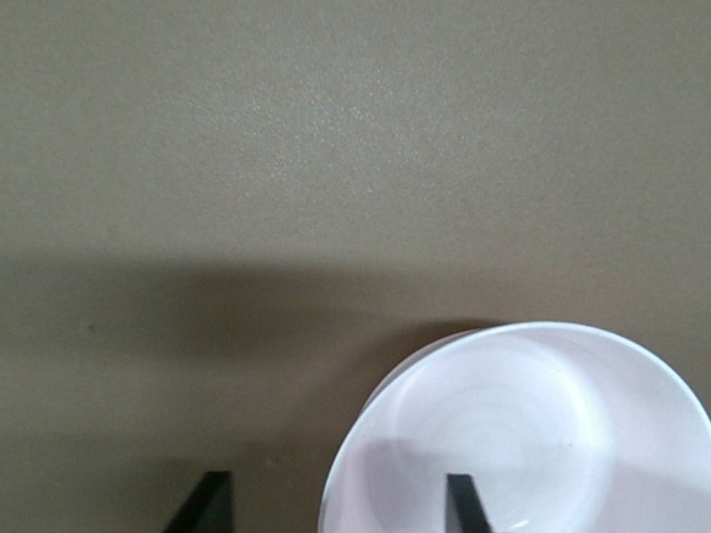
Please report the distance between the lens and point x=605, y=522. 19.2 cm
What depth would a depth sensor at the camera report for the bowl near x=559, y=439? 19.3 cm
